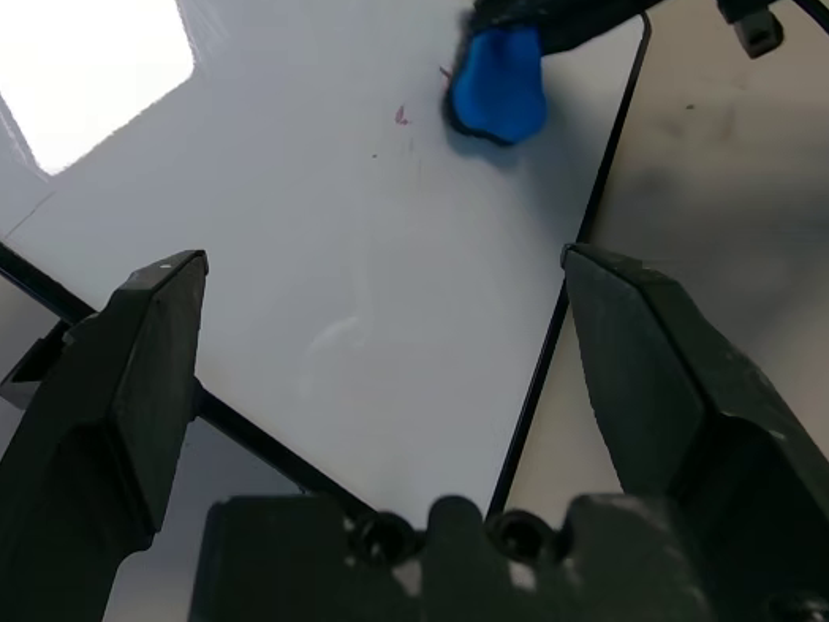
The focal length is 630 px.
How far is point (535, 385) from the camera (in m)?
0.213
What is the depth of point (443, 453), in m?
0.185
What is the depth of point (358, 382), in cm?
18.0
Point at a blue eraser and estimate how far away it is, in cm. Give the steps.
Location: (499, 98)
Edges: (492, 30), (501, 142)
Size in pixels = √((501 - 492)² + (142 - 30)²) = 112 px
Real size ≈ 4.5 cm
Depth = focal length · real size / size in pixels = 630 · 4.5 / 112 = 25.3 cm
